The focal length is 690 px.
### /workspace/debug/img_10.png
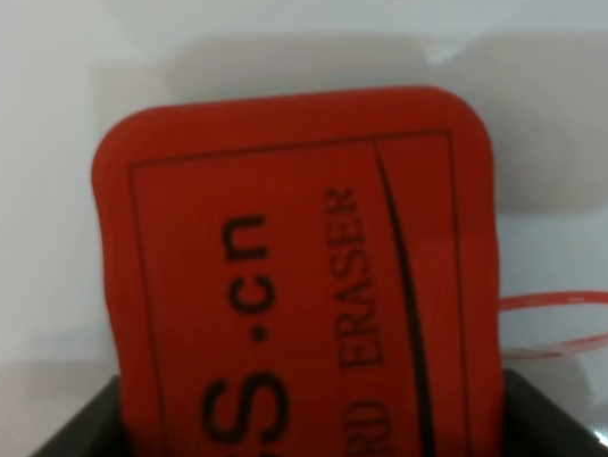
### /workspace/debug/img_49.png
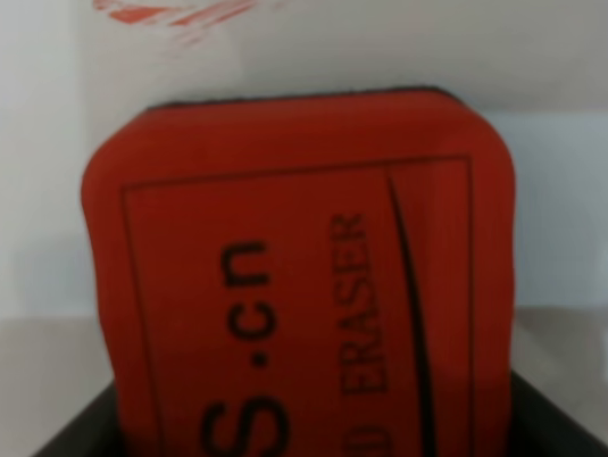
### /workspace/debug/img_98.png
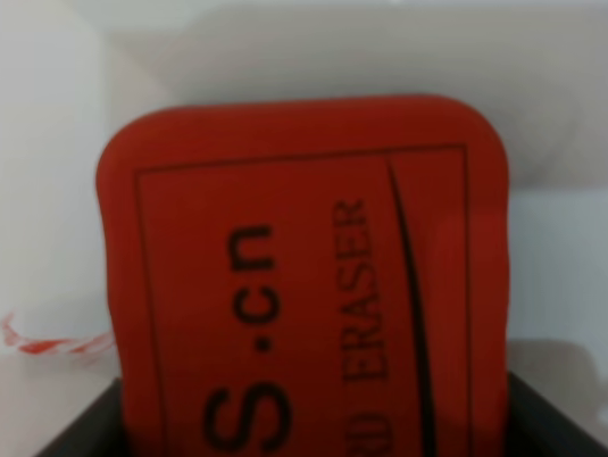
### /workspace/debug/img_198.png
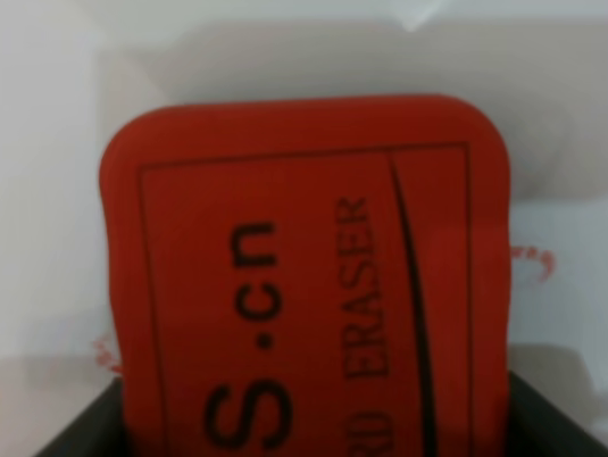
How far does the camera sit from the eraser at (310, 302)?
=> Estimated at 93 mm.
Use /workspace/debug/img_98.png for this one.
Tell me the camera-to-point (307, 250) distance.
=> I'd estimate 91 mm.
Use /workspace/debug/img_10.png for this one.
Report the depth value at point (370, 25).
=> Somewhere near 108 mm.
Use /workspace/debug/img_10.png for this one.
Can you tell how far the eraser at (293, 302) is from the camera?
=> It's about 95 mm away.
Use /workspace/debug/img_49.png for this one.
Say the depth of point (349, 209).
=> Close to 86 mm.
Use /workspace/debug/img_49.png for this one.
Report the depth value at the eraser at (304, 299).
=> That's 89 mm.
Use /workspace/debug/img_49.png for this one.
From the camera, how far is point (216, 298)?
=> Somewhere near 88 mm.
